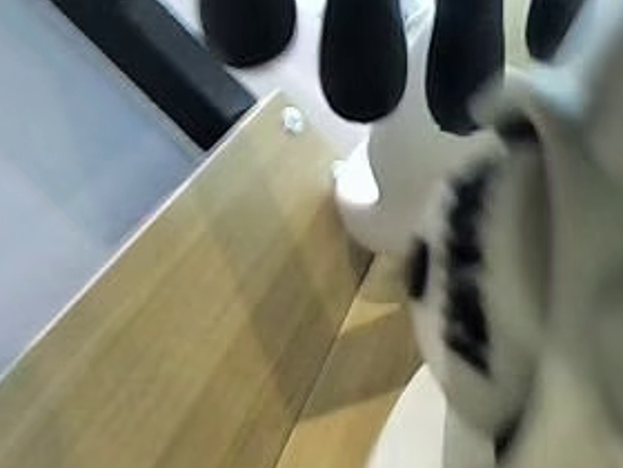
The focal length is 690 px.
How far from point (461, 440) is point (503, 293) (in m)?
0.027

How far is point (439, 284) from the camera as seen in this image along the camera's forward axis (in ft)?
0.359

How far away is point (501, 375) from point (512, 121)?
3.9cm

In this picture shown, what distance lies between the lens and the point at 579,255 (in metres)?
0.095

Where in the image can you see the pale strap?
(617,259)

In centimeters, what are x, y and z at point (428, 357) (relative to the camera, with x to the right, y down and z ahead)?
(1.9, 2.0, 11.5)

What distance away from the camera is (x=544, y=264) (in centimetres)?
9.8

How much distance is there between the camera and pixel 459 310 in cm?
10.6

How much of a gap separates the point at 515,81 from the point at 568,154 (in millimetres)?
16

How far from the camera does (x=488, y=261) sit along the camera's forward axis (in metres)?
0.102

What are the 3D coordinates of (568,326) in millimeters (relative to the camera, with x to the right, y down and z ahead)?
(36, 13, 96)

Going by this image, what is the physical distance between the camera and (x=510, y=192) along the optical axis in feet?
0.330

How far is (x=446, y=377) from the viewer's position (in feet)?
0.364

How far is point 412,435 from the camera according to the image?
0.150 meters
